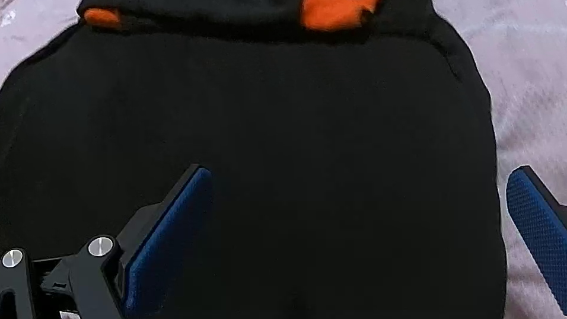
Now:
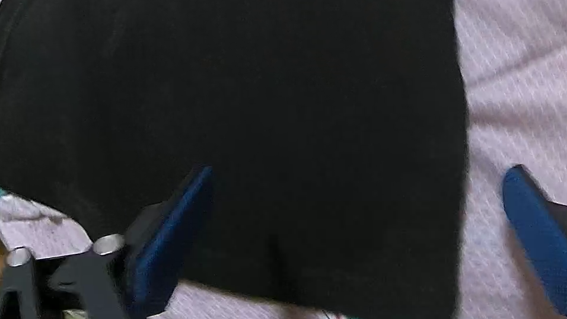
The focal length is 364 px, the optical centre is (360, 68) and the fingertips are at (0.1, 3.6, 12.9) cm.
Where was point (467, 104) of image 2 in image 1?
[506, 268]
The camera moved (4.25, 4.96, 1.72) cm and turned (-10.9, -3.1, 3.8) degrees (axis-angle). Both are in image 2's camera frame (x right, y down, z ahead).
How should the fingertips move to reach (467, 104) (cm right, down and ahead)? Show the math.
Same point in image 1: (506, 268)
Lens distortion: too large to triangulate
Depth by eye ≈ 13.9 cm
Right of the camera = (x - centre x) * depth / focal length = (467 - 360) * 13.9 / 364 = 4.1 cm
Down from the camera = (y - centre y) * depth / focal length = (104 - 68) * 13.9 / 364 = 1.4 cm
From the fingertips = (right, down, depth) - fingertips = (4.1, 1.4, 13.9) - (0.1, 3.6, 12.9) = (4.0, -2.2, 1.0) cm
Between the fingers? no
